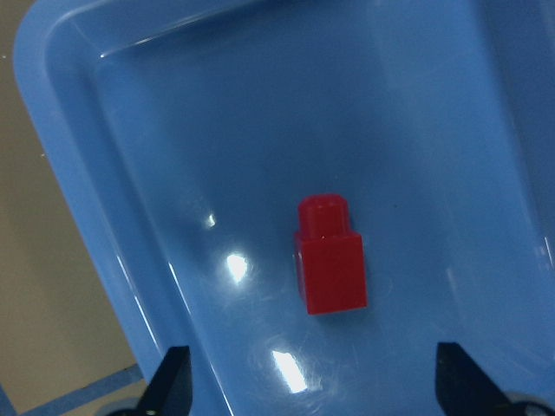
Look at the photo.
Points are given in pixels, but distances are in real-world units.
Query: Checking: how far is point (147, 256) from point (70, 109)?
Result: about 0.080 m
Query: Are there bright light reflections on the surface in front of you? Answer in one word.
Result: Yes
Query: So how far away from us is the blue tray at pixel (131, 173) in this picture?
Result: about 0.213 m
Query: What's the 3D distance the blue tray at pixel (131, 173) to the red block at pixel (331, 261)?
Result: about 0.114 m
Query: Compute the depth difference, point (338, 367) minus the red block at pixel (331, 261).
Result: about 0.040 m
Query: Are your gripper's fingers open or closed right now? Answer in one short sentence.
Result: The gripper's fingers are open.
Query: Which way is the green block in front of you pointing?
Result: The block is red, not green.
